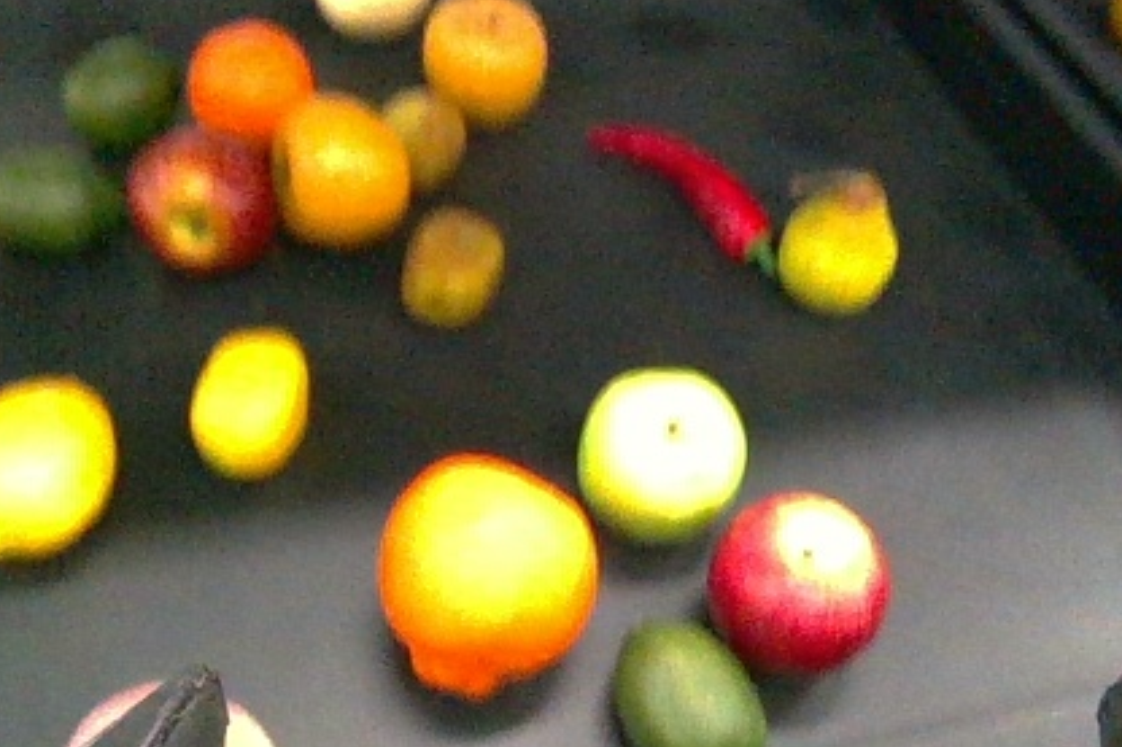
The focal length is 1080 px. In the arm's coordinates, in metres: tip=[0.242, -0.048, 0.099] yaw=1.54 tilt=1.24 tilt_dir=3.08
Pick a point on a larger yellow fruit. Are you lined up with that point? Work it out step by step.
Larger yellow fruit: pixel (31, 467)
Where the gripper would land if it went straight down: below the picture
Error right in the picture ≈ -0.217 m
Error up in the picture ≈ 0.259 m
Picture right, in the arm's axes = (cos(yaw), sin(yaw)) = (cos(1.54), sin(1.54)) = (0.031, 1.000)
Picture up, in the arm's axes = (-sin(yaw), cos(yaw)) = (-1.000, 0.031)
Move = error right × picture right + error up × picture up = -0.217 × (0.031, 1.000) + 0.259 × (-1.000, 0.031) = (-0.266, -0.209) m
Goal = tip + move = (0.242, -0.048) + (-0.266, -0.209) = (-0.024, -0.257) m
Distance to move = √((-0.266)² + (-0.209)²) = 0.338 m
Lined up (within 0.02 m)? 0.338 ≥ 0.02, so no
